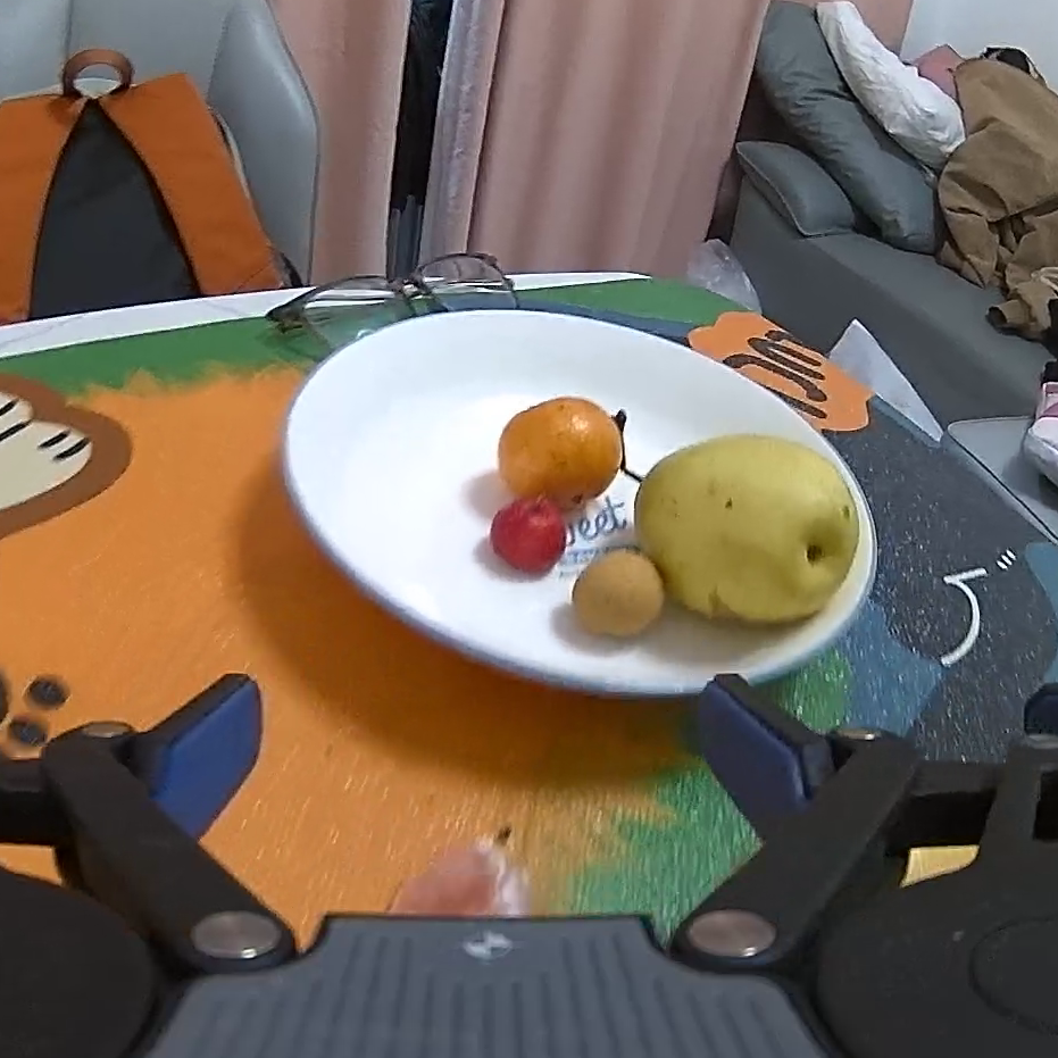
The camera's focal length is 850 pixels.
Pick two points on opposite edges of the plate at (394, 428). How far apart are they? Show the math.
Real span ≈ 19.3 cm
Edge pixels: (291, 409), (865, 597)
Span in pixels = √((865 - 291)² + (597 - 409)²) = 604 px
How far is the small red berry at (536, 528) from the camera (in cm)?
27.2
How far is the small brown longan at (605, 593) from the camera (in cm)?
25.9
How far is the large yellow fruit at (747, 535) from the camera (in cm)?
25.3
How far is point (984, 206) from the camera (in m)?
1.650
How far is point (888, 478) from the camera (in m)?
0.373
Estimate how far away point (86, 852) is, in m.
0.073
